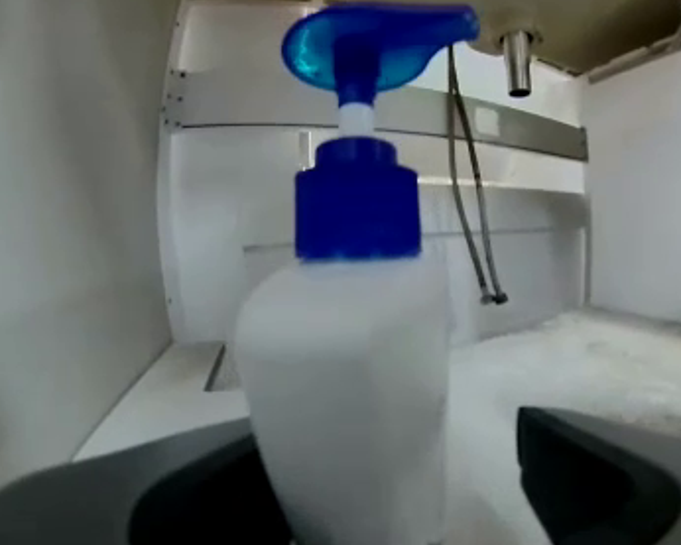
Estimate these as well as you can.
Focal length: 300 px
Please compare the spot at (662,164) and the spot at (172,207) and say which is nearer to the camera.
spot at (662,164)

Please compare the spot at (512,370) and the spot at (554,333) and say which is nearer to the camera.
spot at (512,370)

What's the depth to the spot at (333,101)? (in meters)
0.415

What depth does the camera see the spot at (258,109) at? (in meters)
0.402

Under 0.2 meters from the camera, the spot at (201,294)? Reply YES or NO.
NO

